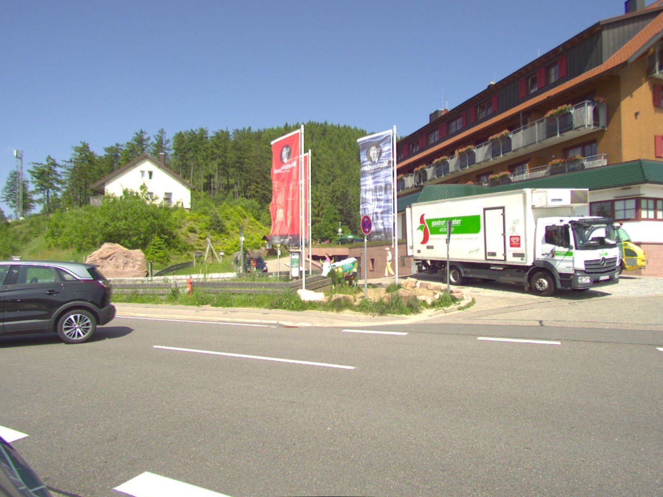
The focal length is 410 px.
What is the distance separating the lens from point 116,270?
26607mm

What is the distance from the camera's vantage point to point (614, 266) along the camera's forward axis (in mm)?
13536

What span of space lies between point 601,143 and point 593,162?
3.95 feet

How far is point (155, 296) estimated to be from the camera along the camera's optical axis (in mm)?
16316

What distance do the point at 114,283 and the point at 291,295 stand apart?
19.8 feet

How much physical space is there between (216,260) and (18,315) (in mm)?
30748

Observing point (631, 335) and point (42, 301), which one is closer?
point (42, 301)

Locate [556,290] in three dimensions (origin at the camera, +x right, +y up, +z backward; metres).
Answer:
(7.53, -1.36, -13.82)

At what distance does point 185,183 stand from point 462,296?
156ft

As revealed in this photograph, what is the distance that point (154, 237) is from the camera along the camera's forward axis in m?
34.0

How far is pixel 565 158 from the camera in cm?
2687

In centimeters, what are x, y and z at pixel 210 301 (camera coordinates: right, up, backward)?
(-448, -190, -1530)

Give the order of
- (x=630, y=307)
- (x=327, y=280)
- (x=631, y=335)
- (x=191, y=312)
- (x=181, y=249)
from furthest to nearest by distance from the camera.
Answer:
1. (x=181, y=249)
2. (x=327, y=280)
3. (x=191, y=312)
4. (x=630, y=307)
5. (x=631, y=335)

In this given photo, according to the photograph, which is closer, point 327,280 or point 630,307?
point 630,307

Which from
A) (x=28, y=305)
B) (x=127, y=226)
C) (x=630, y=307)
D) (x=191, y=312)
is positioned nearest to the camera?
(x=28, y=305)

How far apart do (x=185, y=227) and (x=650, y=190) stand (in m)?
40.8

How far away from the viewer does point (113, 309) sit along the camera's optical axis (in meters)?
8.32

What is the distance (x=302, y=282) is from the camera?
47.1ft

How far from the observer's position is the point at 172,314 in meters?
13.2

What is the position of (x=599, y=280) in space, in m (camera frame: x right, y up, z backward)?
(8.86, -1.03, -13.66)

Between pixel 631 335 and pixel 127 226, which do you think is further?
pixel 127 226

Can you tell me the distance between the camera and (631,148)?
23261mm

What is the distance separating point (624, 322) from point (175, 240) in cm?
3714
